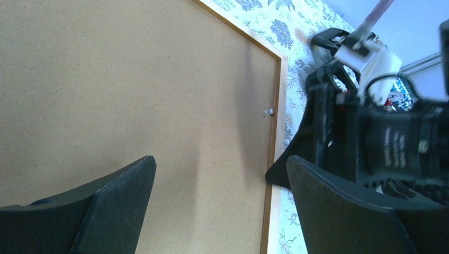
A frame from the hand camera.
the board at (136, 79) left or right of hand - left
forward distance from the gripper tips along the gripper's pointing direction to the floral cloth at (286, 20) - 35.9 centimetres
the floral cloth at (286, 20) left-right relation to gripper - right
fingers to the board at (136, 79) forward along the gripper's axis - 10.4 centimetres
